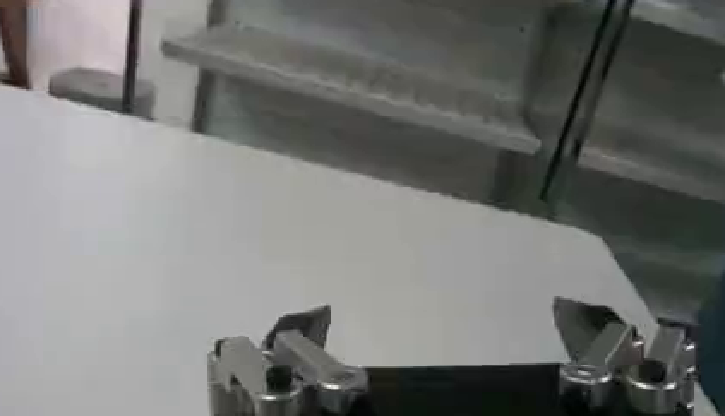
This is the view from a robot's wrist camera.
which farther the spot at (43, 380) vs the spot at (158, 177): spot at (158, 177)
the spot at (180, 86) or the spot at (77, 387) in front: spot at (77, 387)
the spot at (223, 300) z distance from camera (cm): 39.6
deeper of the spot at (617, 303) and the spot at (468, 62): spot at (468, 62)
the spot at (158, 177)–the spot at (43, 380) distance (cm): 26.9
